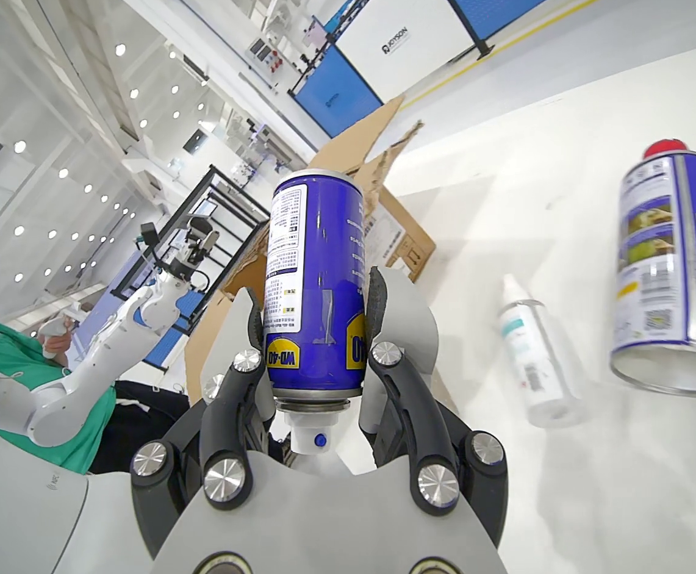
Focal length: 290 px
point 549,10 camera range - 1.989 m.
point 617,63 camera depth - 1.275 m.
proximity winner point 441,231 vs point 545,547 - Point 545,547.
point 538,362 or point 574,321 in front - Point 538,362.
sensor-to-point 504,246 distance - 0.344 m.
